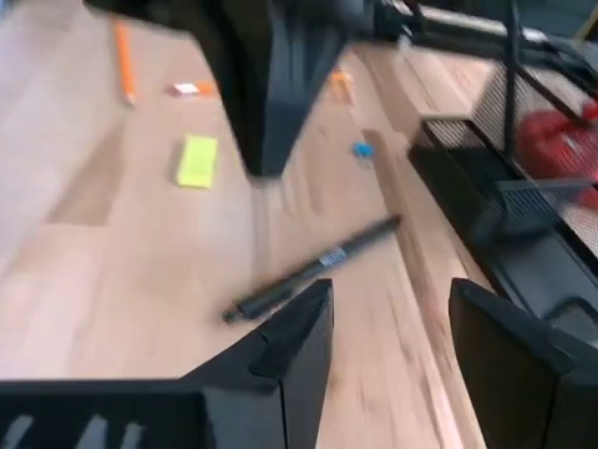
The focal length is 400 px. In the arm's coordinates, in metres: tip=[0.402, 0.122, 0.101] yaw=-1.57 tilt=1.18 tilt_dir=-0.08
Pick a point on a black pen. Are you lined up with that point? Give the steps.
Black pen: pixel (274, 293)
Going straight down, the gripper lands at: (332, 437)
Offset right in the image ≈ -0.038 m
Offset up in the image ≈ 0.071 m
Image right, in the arm's axes = (cos(yaw), sin(yaw)) = (cos(-1.57), sin(-1.57)) = (0.001, -1.000)
Image up, in the arm's axes = (-sin(yaw), cos(yaw)) = (1.000, 0.001)
Move = offset right * image right + offset up * image up = -0.038 * (0.001, -1.000) + 0.071 * (1.000, 0.001) = (0.071, 0.038) m
New position = tip + move = (0.402, 0.122) + (0.071, 0.038) = (0.473, 0.160) m
Distance to move = sqrt(0.071^2 + 0.038^2) = 0.081 m
Lined up (within 0.02 m)? 0.081 >= 0.02, so no
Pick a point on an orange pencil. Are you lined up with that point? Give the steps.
Orange pencil: pixel (122, 41)
Going straight down, the gripper lands at: (332, 437)
Offset right in the image ≈ -0.220 m
Offset up in the image ≈ 0.321 m
Image right, in the arm's axes = (cos(yaw), sin(yaw)) = (cos(-1.57), sin(-1.57)) = (0.001, -1.000)
Image up, in the arm's axes = (-sin(yaw), cos(yaw)) = (1.000, 0.001)
Move = offset right * image right + offset up * image up = -0.220 * (0.001, -1.000) + 0.321 * (1.000, 0.001) = (0.321, 0.220) m
New position = tip + move = (0.402, 0.122) + (0.321, 0.220) = (0.723, 0.342) m
Distance to move = sqrt(0.321^2 + 0.220^2) = 0.389 m
Lined up (within 0.02 m)? 0.389 >= 0.02, so no
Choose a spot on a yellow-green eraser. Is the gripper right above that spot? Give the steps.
Yellow-green eraser: pixel (194, 172)
Going straight down, the gripper lands at: (332, 437)
Offset right in the image ≈ -0.107 m
Offset up in the image ≈ 0.160 m
Image right, in the arm's axes = (cos(yaw), sin(yaw)) = (cos(-1.57), sin(-1.57)) = (0.001, -1.000)
Image up, in the arm's axes = (-sin(yaw), cos(yaw)) = (1.000, 0.001)
Move = offset right * image right + offset up * image up = -0.107 * (0.001, -1.000) + 0.160 * (1.000, 0.001) = (0.160, 0.107) m
New position = tip + move = (0.402, 0.122) + (0.160, 0.107) = (0.562, 0.229) m
Distance to move = sqrt(0.160^2 + 0.107^2) = 0.192 m
Lined up (within 0.02 m)? 0.192 >= 0.02, so no
